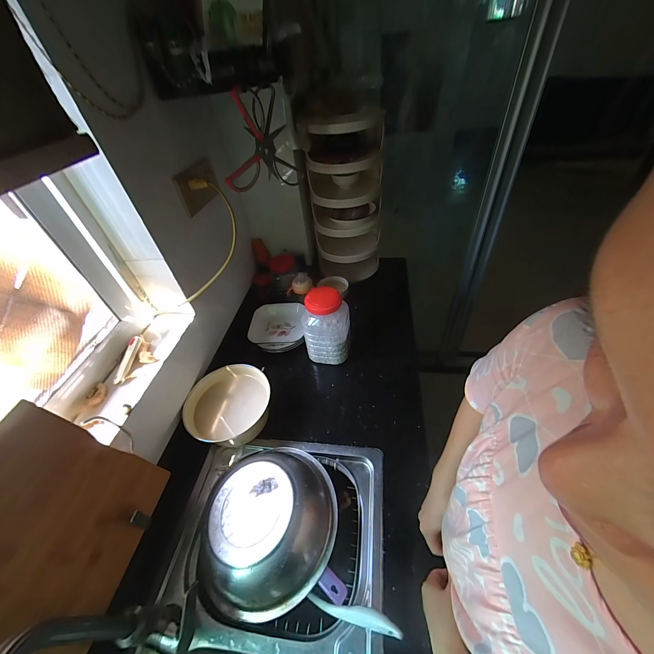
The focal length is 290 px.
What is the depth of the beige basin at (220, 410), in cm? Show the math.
Edge pixels: (183, 405), (268, 405)
Actual size ≈ 21.3 cm
Size in pixels = 268 − 183 = 85 px
Depth = focal length × actual size / size in pixels = 290 × 21.3 / 85 = 72.7 cm
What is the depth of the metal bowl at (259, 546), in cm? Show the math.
Edge pixels: (265, 450), (265, 623)
Actual size ≈ 33.0 cm
Size in pixels = 623 − 450 = 173 px
Depth = focal length × actual size / size in pixels = 290 × 33.0 / 173 = 55.3 cm
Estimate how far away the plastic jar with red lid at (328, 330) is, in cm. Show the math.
Edge pixels: (325, 286), (325, 364)
Actual size ≈ 21.8 cm
Size in pixels = 364 − 286 = 78 px
Depth = focal length × actual size / size in pixels = 290 × 21.8 / 78 = 81.1 cm
